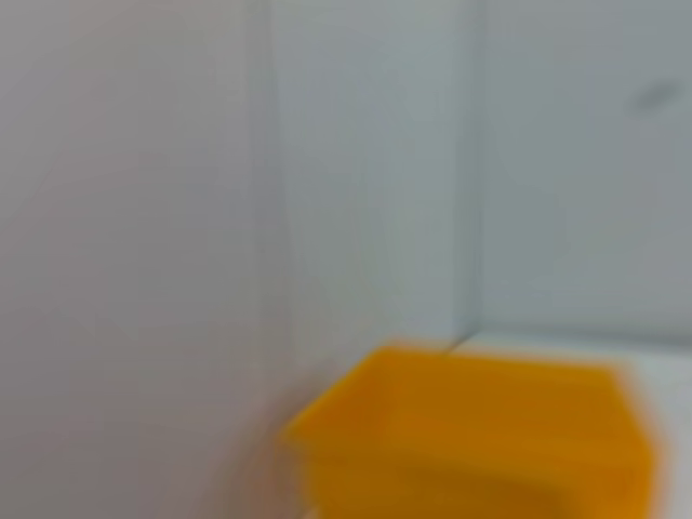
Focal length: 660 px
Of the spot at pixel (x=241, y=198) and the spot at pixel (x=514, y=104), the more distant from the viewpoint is the spot at pixel (x=514, y=104).
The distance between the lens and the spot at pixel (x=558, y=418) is 48.5 cm.
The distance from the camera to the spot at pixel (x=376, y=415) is 51.6 cm.
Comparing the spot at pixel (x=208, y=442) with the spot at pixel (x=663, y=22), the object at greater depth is the spot at pixel (x=663, y=22).
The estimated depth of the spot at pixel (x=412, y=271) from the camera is 67.4 cm.
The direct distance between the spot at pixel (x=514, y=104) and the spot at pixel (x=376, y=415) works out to 43.7 cm.
